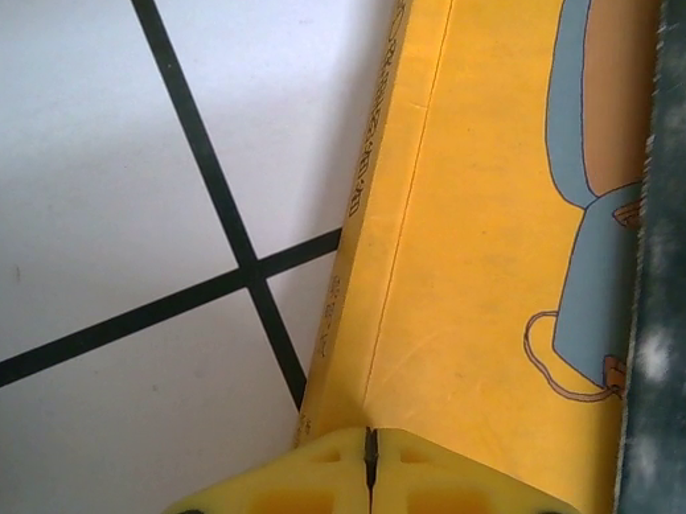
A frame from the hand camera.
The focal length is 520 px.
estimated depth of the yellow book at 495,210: 106mm
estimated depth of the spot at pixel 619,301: 111mm
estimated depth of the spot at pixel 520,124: 109mm
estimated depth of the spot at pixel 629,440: 107mm
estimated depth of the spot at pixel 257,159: 102mm
